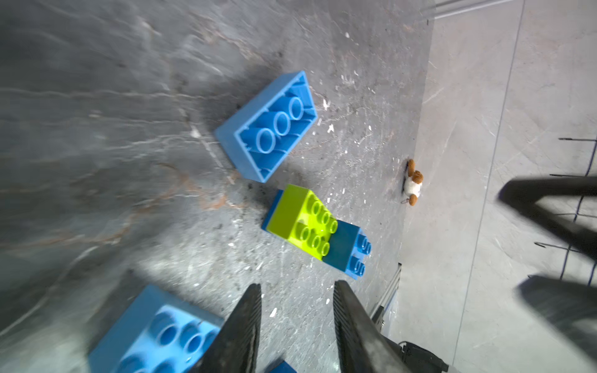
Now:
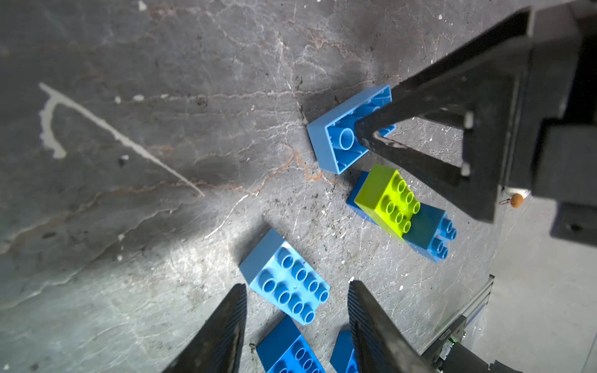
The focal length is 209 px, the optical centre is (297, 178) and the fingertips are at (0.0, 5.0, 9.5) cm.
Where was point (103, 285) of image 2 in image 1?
out of view
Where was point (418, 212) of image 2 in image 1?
[336, 230]
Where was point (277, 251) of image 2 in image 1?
[151, 322]
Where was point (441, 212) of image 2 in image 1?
[357, 229]
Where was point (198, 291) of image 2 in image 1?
out of view
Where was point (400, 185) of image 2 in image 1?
[315, 206]
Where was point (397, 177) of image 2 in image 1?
[311, 198]
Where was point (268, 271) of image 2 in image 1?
[137, 357]
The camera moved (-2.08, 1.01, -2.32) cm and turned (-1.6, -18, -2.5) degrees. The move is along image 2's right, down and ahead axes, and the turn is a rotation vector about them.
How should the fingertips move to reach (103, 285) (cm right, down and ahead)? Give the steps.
Same point in image 1: out of view, so can't triangulate
Estimated depth ≈ 9.7 cm
Right of the camera ≈ -9.0 cm
Down from the camera ≈ 4.7 cm
Offset = (right, down, depth) - fingertips = (-9.0, 4.7, 9.7) - (0.0, 5.0, 9.5) = (-9.0, -0.3, 0.2) cm
Between the fingers? no
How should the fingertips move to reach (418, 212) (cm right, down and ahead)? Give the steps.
Same point in image 1: (336, 230)
Lens distortion: small
Corrected for the turn = (336, 230) rotated by (1.6, 18, 2.5) degrees = (408, 233)
Parallax in y = 233 - 212 = 21 px
Pixels from centre = 233 - 178 = 55 px
Depth = (focal length · move down - pixels from centre · move ahead) / parallax = (209 · 1.01 - 55 · (-2.32)) / 21 = (211.09 - (-127.6)) / 21 = 338.69 / 21 = 16.1 cm
Right of the camera ≈ 9.4 cm
Down from the camera ≈ 2.4 cm
Offset = (right, down, depth) - fingertips = (9.4, 2.4, 16.1) - (0.0, 5.0, 9.5) = (9.4, -2.6, 6.6) cm
Between the fingers? no
